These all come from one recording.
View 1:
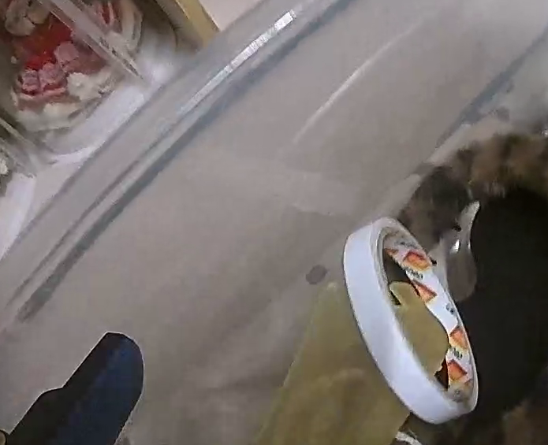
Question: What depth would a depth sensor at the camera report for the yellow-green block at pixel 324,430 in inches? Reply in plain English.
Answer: Around 6.9 inches.

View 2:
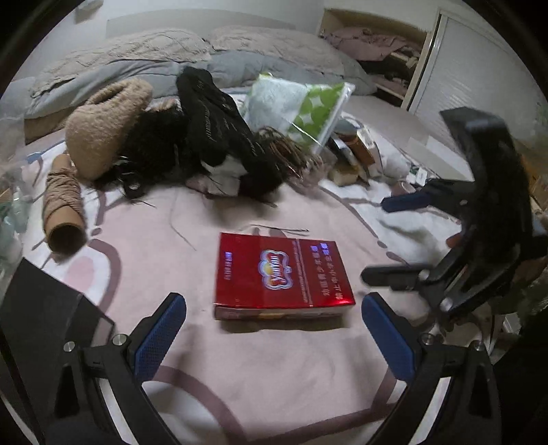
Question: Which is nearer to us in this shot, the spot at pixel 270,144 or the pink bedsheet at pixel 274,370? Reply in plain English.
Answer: The pink bedsheet at pixel 274,370 is closer.

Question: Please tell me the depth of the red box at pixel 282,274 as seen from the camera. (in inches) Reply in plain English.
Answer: The red box at pixel 282,274 sits about 5.2 inches away.

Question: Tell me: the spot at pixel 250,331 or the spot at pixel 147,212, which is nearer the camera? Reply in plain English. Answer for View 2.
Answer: The spot at pixel 250,331 is nearer the lens.

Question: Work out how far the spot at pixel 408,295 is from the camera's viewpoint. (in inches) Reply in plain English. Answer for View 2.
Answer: Close to 6.5 inches.

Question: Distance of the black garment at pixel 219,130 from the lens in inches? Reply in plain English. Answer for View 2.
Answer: I'd estimate 6.3 inches.

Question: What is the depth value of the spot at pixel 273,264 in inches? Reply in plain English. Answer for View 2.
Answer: Roughly 5.4 inches from the viewpoint.

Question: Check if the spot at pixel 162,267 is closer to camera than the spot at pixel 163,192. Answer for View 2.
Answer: Yes.

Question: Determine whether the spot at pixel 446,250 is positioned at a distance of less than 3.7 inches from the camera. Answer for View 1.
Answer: No.

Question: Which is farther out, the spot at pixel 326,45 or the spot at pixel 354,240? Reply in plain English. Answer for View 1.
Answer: The farther one is the spot at pixel 326,45.

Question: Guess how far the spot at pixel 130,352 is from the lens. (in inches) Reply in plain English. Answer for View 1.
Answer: Around 4.3 inches.

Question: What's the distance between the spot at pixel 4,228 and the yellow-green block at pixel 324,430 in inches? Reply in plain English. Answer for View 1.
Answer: ~16.2 inches

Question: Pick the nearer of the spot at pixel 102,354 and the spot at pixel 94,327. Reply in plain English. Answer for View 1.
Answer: The spot at pixel 102,354 is in front.

